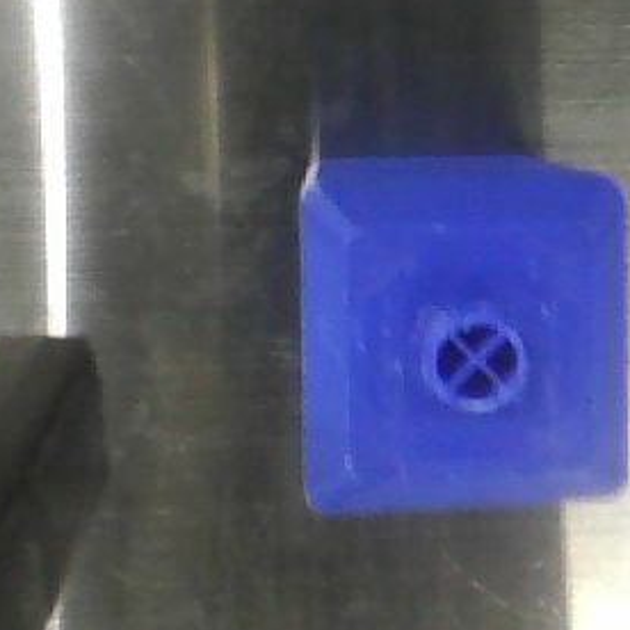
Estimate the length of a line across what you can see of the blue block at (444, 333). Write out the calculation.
Physical size: about 4.7 cm
Edges: (305, 335), (625, 332)
Size in the image = sqrt((625 - 305)^2 + (335 - 332)^2) = 320 px
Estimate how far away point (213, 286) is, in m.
0.21
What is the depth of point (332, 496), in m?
0.16
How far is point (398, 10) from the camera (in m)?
0.21
